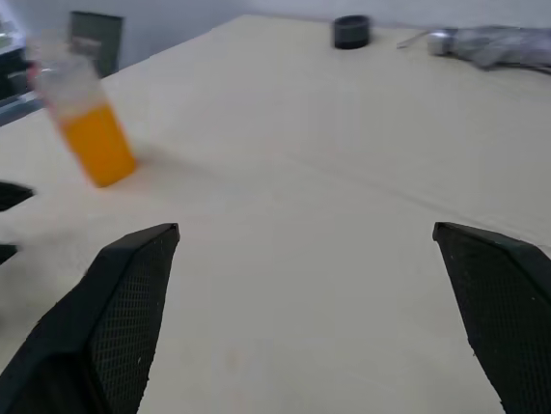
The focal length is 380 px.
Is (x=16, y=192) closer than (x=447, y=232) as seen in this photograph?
No

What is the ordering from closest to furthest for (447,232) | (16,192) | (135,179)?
(447,232)
(16,192)
(135,179)

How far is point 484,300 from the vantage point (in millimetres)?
81

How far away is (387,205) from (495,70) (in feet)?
0.963

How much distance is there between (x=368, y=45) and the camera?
24.57 inches

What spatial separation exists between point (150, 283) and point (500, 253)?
7.1 cm

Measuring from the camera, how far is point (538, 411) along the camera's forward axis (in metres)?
0.065

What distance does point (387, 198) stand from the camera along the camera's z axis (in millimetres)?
342

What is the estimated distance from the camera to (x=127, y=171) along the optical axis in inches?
17.30

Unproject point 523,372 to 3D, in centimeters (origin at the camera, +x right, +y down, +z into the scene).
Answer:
(4.4, 2.9, 6.9)

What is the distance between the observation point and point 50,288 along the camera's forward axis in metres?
0.325

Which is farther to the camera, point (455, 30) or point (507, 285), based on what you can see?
point (455, 30)

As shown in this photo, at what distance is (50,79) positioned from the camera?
348 millimetres

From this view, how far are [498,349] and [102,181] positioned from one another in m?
0.433

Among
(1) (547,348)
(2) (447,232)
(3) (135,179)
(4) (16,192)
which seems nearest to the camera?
(1) (547,348)

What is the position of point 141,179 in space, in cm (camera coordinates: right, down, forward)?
(-15.7, -3.3, 44.2)

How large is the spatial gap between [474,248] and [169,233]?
0.234 feet

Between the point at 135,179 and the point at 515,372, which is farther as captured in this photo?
the point at 135,179

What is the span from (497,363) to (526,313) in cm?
1.5

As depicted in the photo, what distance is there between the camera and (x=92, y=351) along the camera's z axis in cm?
5.6

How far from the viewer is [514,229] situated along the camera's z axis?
29.0 cm

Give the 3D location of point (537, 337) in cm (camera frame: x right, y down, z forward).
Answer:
(4.4, 2.2, 6.5)

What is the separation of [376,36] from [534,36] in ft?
0.840
